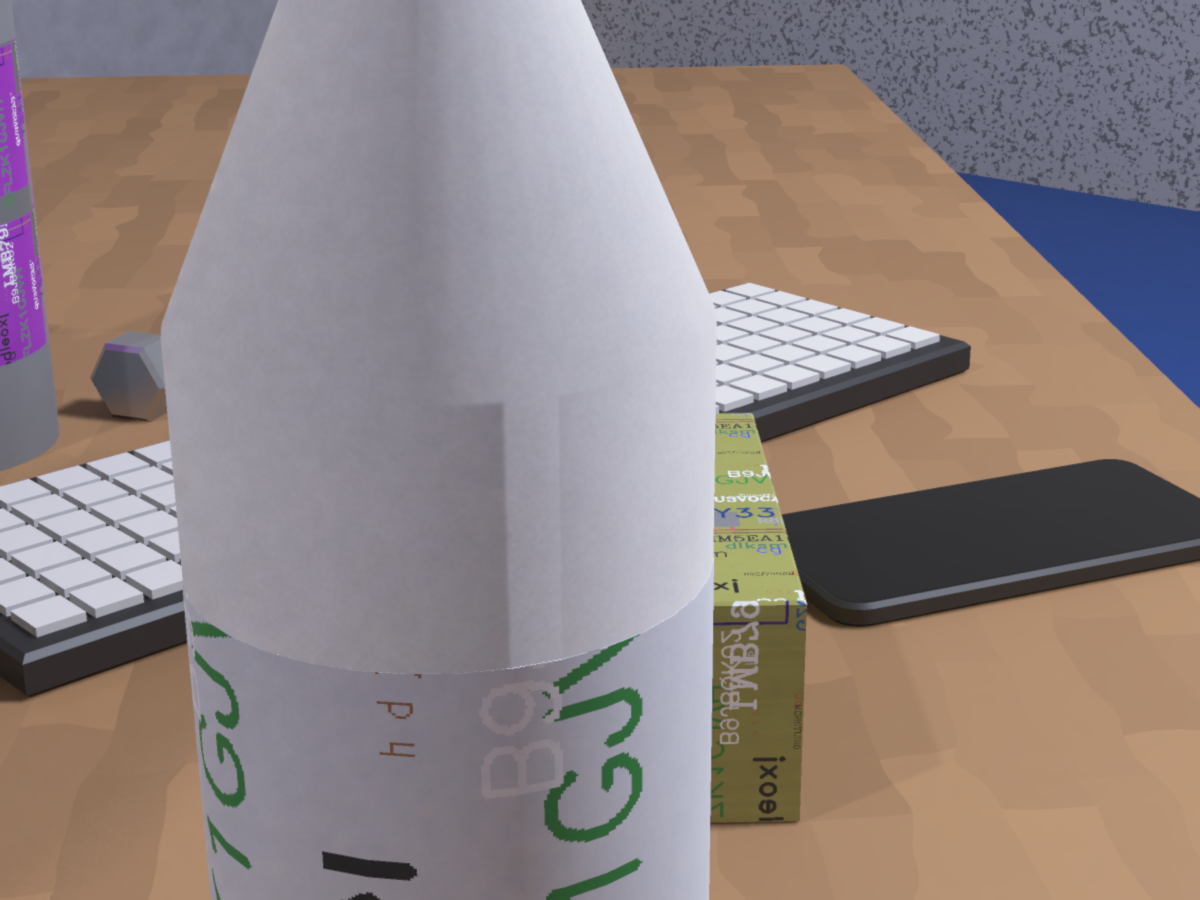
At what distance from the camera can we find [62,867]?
0.477 metres

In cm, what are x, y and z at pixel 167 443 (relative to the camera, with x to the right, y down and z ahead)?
(-15.7, -0.2, 70.7)

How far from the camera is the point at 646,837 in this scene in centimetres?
26.8

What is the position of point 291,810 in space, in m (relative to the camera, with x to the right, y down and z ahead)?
(-0.041, 0.048, 0.259)

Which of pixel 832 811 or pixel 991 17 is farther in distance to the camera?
pixel 991 17

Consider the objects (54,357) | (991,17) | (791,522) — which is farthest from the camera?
(991,17)

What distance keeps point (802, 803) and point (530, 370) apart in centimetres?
29.2

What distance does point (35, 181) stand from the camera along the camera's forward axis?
3.895 feet

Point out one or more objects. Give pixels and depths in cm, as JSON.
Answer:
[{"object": "phone", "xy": [990, 540], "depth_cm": 64.1}]

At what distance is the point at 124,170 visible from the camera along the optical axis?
1.214m

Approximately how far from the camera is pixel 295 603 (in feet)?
0.810

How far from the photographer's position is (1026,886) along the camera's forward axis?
1.531 feet

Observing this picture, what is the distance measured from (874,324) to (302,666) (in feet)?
2.017

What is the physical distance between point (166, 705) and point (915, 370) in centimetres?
37.0

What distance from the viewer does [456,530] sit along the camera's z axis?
23.9 centimetres

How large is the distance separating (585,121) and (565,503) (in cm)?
4.8

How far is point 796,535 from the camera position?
646 mm

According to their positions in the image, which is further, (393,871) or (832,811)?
(832,811)
